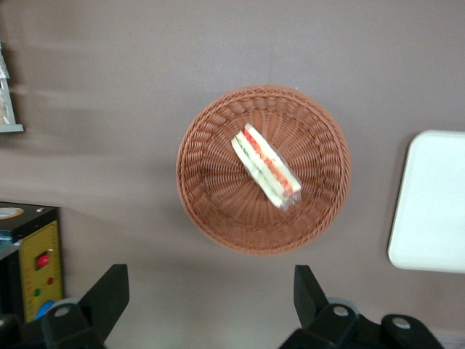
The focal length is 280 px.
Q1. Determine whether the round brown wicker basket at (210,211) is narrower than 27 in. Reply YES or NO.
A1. YES

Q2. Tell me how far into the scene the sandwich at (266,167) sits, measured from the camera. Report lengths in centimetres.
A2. 43.0 cm

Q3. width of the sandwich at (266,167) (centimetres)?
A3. 5.3 cm

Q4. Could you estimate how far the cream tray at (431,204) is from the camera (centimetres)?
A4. 52.8 cm

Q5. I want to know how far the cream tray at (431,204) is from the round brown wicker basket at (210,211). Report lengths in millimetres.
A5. 418 mm

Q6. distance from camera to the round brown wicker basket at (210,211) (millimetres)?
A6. 527 mm

